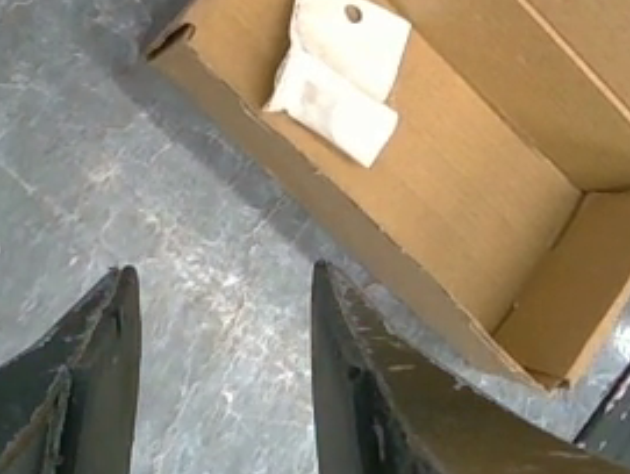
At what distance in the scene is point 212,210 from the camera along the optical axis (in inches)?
12.80

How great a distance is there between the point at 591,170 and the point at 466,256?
0.204 feet

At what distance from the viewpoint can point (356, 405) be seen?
94 mm

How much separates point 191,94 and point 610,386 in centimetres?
21.9

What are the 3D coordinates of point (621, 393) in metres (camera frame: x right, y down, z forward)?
(0.129, 0.066, 0.403)

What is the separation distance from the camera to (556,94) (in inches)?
13.84

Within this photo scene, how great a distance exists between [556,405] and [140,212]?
19.2cm

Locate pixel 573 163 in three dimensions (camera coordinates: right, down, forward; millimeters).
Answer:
(104, -30, 379)

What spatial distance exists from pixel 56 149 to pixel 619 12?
0.643ft

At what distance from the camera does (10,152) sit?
0.967 feet

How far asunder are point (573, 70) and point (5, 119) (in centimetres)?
20.3

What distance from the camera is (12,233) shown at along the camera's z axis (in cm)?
29.5

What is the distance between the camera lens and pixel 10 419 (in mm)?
85

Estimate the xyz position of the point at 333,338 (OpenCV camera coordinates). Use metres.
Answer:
(0.002, 0.013, 0.117)

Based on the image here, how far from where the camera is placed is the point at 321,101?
0.33m

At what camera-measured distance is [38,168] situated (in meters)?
0.30

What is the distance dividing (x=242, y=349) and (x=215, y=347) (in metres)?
0.01

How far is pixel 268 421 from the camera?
333mm
